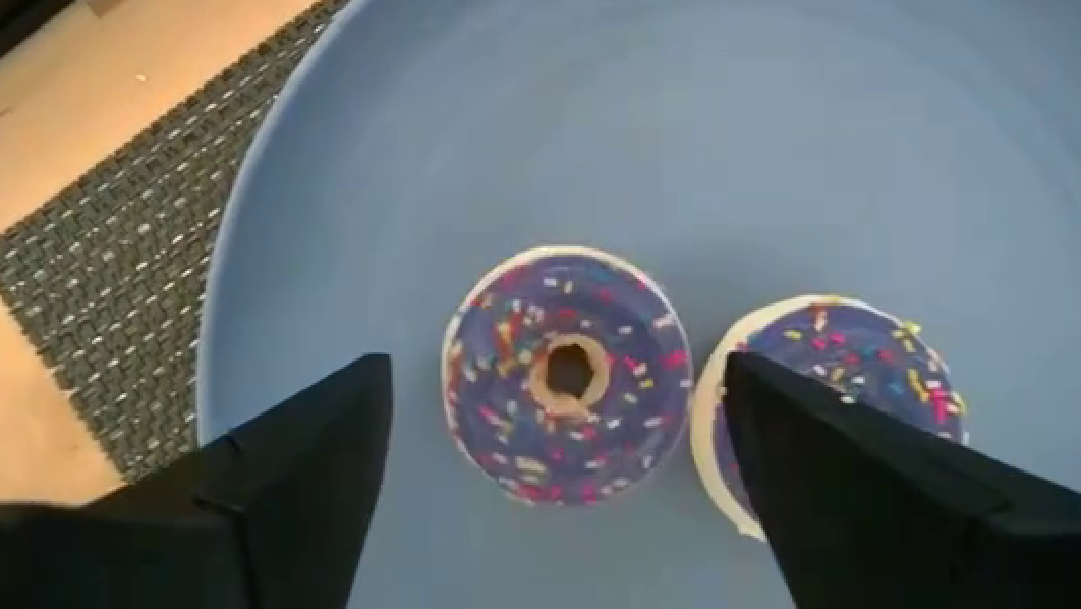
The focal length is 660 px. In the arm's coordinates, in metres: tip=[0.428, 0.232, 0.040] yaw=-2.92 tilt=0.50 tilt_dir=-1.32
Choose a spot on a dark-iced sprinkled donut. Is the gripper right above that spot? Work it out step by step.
Dark-iced sprinkled donut: at (564, 445)
Spot straight below the gripper: (561, 387)
Gap right in the image: about 0.000 m
Gap up in the image: about -0.010 m
Image right, in the arm's axes = (cos(yaw), sin(yaw)) = (cos(-2.92), sin(-2.92)) = (-0.976, -0.220)
Image up, in the arm's axes = (-sin(yaw), cos(yaw)) = (0.220, -0.976)
Move = gap right * image right + gap up * image up = 0.000 * (-0.976, -0.220) + (-0.010) * (0.220, -0.976) = (-0.002, 0.010) m
New position = tip + move = (0.428, 0.232) + (-0.002, 0.010) = (0.426, 0.242) m
Distance to move = sqrt((-0.002)^2 + 0.010^2) = 0.010 m
Lined up (within 0.02 m)? 0.010 < 0.02, so yes
